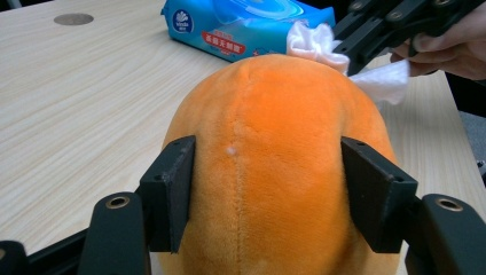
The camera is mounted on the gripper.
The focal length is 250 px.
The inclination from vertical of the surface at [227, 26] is 7°.
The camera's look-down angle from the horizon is 44°.
